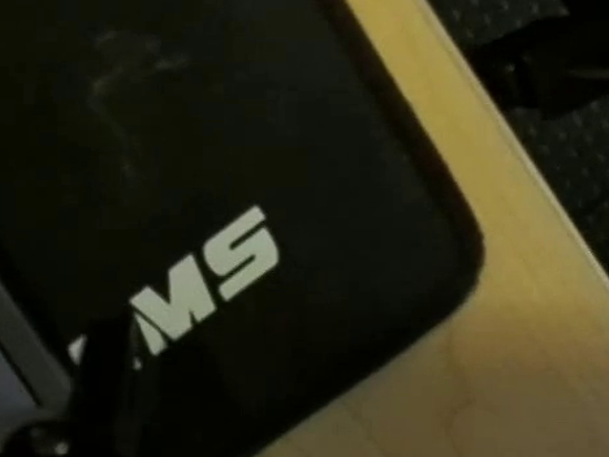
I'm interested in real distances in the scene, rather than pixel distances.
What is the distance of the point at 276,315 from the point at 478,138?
0.189 ft

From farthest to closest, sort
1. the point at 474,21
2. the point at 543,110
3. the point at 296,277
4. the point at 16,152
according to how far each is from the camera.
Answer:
1. the point at 474,21
2. the point at 543,110
3. the point at 296,277
4. the point at 16,152

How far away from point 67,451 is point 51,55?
0.286 feet

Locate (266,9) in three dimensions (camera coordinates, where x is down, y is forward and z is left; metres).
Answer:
(-0.042, 0.184, 0.008)

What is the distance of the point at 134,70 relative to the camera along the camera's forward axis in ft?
0.59

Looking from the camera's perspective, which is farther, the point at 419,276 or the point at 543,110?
the point at 543,110

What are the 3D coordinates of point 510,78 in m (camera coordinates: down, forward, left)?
(-0.047, 0.307, -0.064)

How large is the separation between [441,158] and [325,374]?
52 mm

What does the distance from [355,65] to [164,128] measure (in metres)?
0.04

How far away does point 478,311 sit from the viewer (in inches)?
8.64

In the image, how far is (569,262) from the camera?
8.81 inches

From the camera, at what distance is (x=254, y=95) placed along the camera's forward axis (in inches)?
7.37

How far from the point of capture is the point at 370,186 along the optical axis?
0.20 meters

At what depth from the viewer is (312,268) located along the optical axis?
20.0cm

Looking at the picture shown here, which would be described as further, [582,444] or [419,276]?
[582,444]

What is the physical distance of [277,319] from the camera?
20.1 centimetres

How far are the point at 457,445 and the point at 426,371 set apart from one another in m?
0.02

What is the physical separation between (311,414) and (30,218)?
0.07 m

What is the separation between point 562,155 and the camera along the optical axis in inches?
42.82

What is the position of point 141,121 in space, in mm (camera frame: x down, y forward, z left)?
(-20, 181, 31)

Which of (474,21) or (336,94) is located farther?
(474,21)

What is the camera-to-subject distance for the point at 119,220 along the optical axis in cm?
18.5

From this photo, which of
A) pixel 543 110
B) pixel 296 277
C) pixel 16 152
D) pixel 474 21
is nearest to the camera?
pixel 16 152
